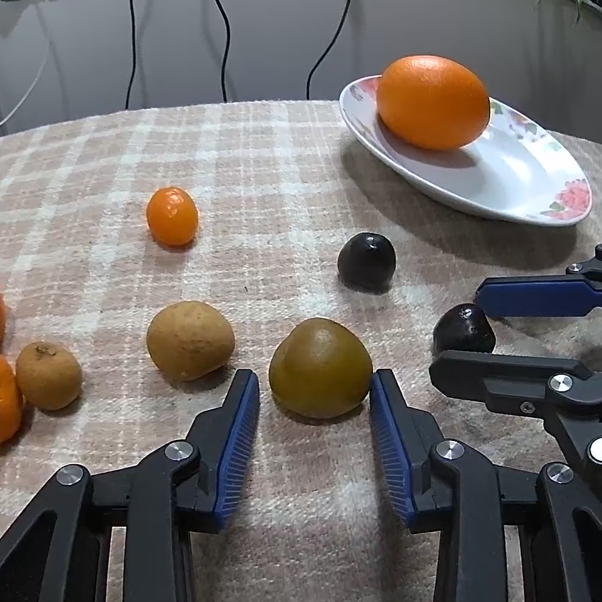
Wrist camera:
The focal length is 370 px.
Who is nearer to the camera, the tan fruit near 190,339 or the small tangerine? tan fruit
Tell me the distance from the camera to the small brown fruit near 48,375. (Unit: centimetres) 10.1
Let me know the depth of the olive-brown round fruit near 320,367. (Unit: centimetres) 10.8
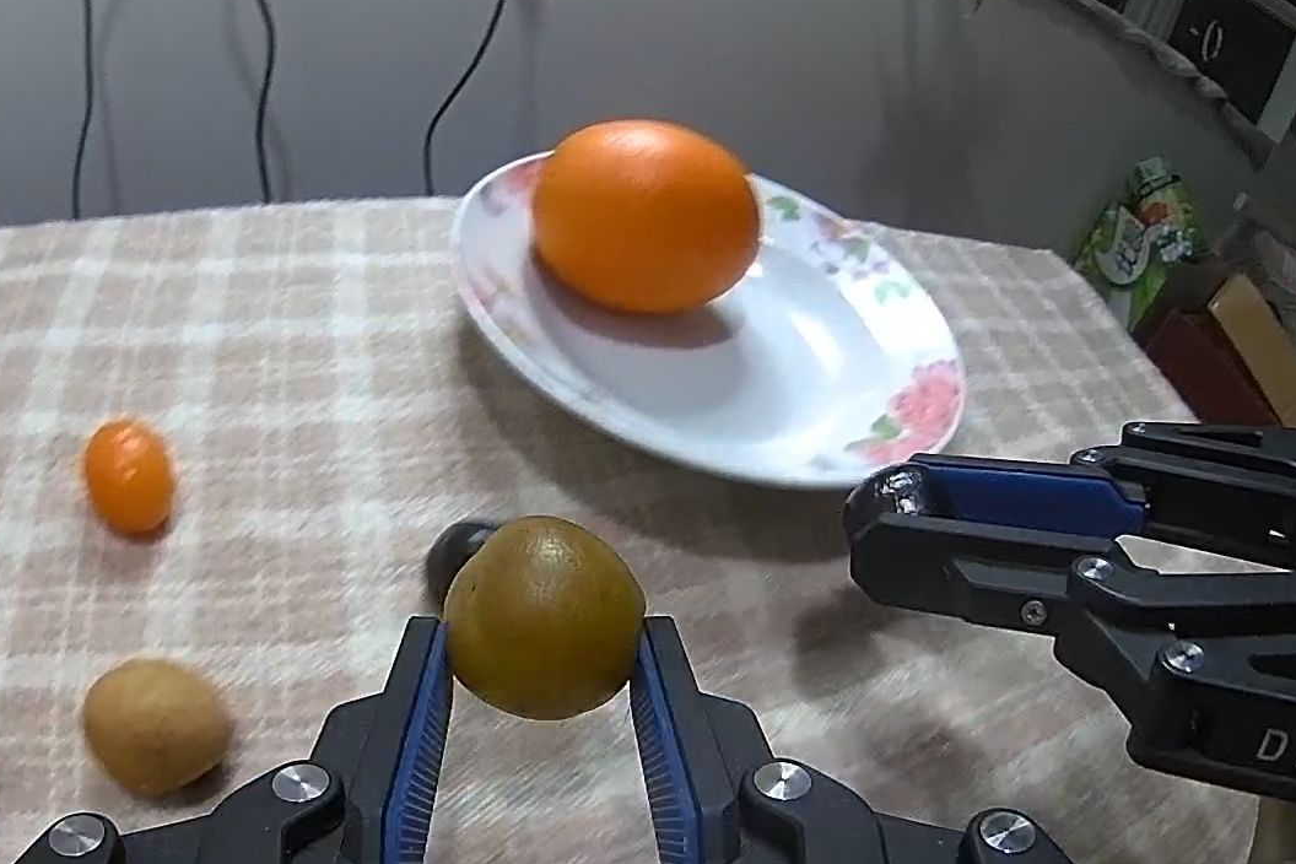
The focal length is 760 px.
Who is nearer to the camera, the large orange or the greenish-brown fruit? greenish-brown fruit
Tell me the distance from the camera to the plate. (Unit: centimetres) 24.7
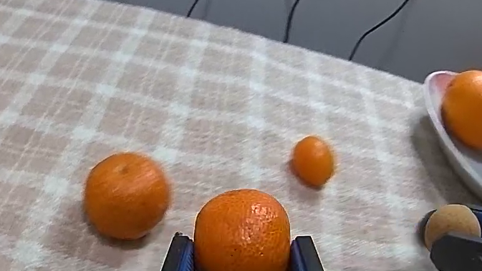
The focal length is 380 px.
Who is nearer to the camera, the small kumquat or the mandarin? mandarin
